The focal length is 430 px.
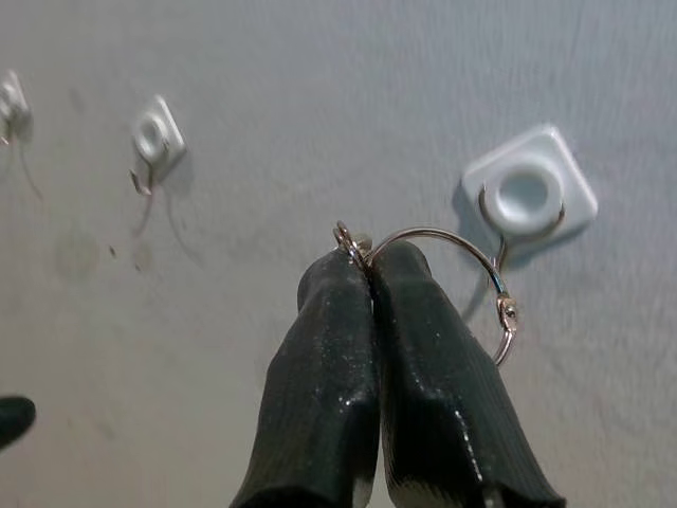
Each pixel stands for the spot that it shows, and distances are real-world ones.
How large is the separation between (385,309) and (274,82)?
180 mm

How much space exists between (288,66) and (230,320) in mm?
152

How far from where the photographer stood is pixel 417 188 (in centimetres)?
18.3

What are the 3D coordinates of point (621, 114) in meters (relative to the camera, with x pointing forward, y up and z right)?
(0.138, 0.044, 0.093)

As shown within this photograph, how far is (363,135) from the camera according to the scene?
7.68 inches

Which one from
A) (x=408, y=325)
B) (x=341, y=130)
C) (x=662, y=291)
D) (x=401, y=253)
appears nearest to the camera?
(x=408, y=325)

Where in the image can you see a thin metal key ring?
(464, 275)

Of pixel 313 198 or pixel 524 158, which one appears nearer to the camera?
pixel 524 158

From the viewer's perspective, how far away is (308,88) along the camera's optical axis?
208 mm

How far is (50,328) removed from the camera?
423mm

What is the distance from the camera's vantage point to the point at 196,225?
0.896 ft

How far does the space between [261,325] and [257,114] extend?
0.119 metres

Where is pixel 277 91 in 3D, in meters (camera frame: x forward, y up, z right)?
(0.219, 0.081, -0.030)

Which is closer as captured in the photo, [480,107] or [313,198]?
[480,107]

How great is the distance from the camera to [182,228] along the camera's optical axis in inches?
11.06

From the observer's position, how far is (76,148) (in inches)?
13.26

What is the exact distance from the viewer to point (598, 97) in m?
0.141

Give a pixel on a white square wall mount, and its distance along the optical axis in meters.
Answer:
(529, 192), 0.157 meters
